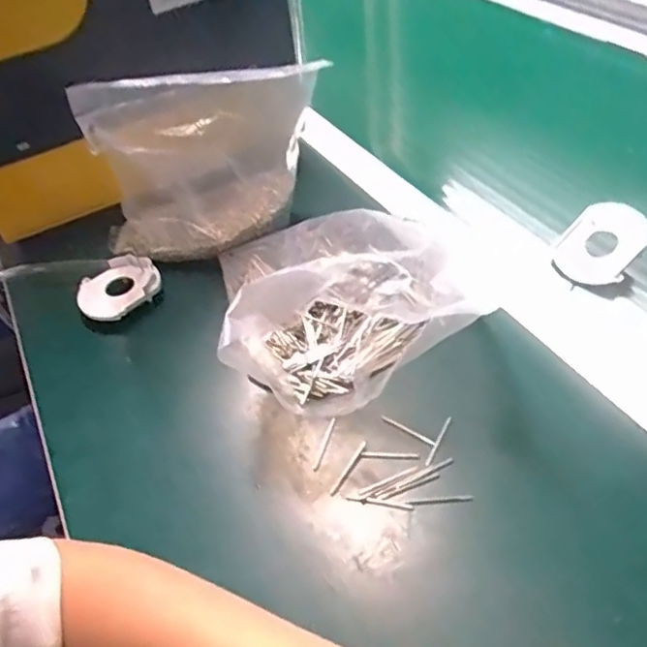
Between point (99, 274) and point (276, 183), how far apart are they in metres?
0.176

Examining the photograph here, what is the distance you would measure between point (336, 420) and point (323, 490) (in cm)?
5.1

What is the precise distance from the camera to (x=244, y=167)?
0.586 meters

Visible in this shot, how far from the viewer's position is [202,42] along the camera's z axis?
591 mm

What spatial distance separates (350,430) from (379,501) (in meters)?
0.057

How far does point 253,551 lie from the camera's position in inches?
14.66

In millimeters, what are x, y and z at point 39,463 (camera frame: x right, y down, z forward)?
(-485, 239, 1056)

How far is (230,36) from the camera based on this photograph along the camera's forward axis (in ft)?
2.051

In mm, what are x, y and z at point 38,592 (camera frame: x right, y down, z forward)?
(-126, 119, 274)

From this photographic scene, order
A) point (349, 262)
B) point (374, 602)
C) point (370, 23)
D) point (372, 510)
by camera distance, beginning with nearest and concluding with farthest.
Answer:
point (374, 602) → point (372, 510) → point (349, 262) → point (370, 23)

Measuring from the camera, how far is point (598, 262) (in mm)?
494

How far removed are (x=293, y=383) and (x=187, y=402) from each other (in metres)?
0.108

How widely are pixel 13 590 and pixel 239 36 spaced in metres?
0.554

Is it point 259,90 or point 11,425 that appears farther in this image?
point 11,425

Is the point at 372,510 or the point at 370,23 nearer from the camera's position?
the point at 372,510

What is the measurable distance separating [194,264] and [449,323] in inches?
9.26

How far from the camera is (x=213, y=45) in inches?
24.24

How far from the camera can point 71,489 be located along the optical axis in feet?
1.412

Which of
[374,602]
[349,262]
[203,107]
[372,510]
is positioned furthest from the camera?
[203,107]

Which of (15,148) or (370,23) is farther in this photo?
(370,23)

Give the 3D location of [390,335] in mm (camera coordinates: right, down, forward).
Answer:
(51, 9, 466)

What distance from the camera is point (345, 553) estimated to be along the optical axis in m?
0.357

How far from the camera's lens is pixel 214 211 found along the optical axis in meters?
0.561
